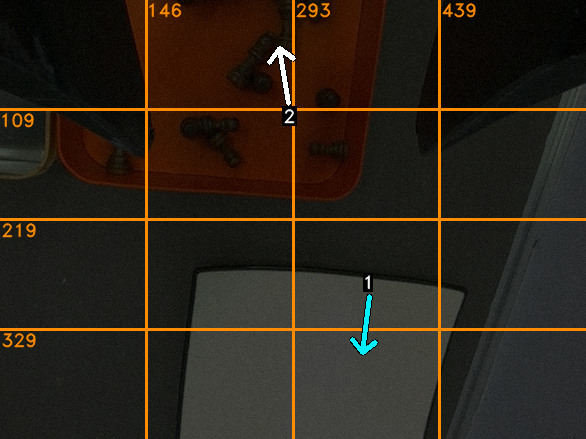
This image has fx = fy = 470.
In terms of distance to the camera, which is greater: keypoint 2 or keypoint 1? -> Keypoint 1
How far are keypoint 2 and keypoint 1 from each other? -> 246 mm
